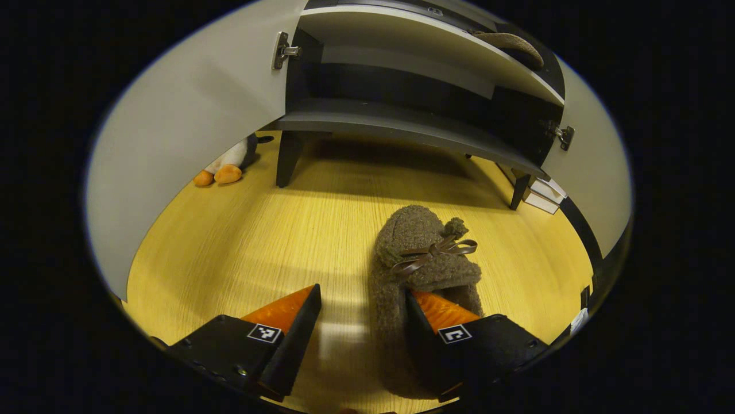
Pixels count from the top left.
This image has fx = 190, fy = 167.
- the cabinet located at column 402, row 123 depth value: 9.6 inches
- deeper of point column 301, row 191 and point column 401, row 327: point column 301, row 191
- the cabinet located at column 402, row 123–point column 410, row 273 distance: 9.1 inches
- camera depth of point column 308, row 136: 9.4 inches
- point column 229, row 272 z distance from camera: 6.1 inches
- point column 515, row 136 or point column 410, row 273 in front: point column 410, row 273
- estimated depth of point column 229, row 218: 8.4 inches
